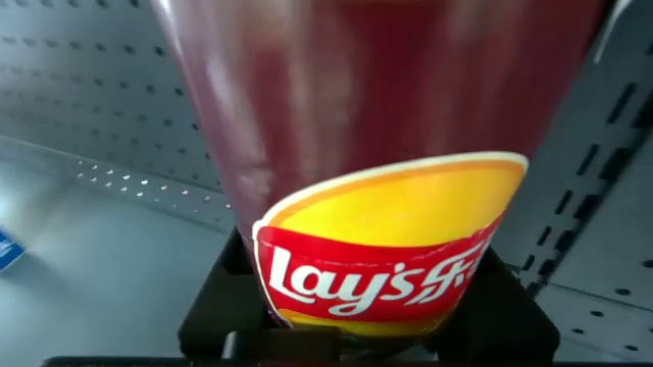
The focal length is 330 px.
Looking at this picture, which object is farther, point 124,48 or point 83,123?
point 83,123

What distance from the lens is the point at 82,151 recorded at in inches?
13.09

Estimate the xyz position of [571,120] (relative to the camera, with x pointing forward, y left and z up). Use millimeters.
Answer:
(117, -87, 22)

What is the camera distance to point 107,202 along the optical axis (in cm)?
37.9

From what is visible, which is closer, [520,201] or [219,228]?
[520,201]

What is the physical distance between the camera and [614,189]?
127 millimetres

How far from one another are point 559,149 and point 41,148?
0.475 m

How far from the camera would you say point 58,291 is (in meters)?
0.306

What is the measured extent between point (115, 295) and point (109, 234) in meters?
0.081

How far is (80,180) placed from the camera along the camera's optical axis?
0.389 meters

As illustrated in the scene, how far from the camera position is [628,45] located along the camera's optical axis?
9.6cm

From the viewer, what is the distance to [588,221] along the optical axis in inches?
5.61

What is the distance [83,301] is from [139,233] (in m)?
0.075

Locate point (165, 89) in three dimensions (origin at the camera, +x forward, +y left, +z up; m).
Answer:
(0.218, 0.105, 0.062)

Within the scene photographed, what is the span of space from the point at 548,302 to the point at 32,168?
0.569 m

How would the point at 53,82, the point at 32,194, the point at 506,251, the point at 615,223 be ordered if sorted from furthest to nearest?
1. the point at 32,194
2. the point at 53,82
3. the point at 506,251
4. the point at 615,223

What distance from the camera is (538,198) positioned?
14.5 centimetres

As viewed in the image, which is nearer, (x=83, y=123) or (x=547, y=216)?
(x=547, y=216)

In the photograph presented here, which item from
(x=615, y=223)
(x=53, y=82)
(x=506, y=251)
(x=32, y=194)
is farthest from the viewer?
(x=32, y=194)

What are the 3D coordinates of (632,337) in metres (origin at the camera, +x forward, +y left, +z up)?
(0.183, -0.169, -0.085)

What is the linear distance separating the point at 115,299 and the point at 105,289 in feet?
0.064

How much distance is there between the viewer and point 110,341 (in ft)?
0.851

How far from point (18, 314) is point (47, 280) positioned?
0.109ft
